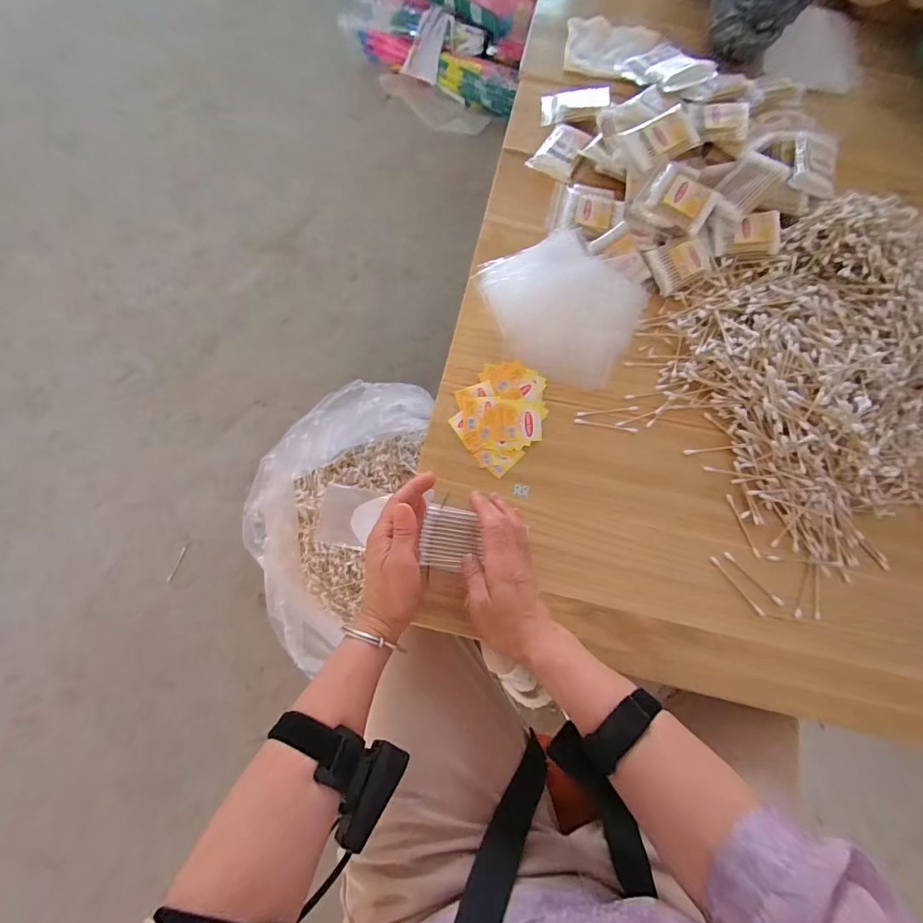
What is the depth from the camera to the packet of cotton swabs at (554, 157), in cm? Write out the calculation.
Opposite edges: (571, 125), (546, 175)
Physical size across the view: about 7.5 cm
Apparent size = sqrt((571 - 546)^2 + (175 - 125)^2) = 56 px
Focal length: about 430 px
Depth = focal length * physical size / apparent size = 430 * 7.5 / 56 = 57.6 cm
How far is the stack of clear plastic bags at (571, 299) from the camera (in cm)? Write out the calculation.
Opposite edges: (479, 268), (611, 375)
Physical size across the view: about 20.1 cm
Apparent size = sqrt((611 - 479)^2 + (375 - 268)^2) = 170 px
Depth = focal length * physical size / apparent size = 430 * 20.1 / 170 = 50.8 cm
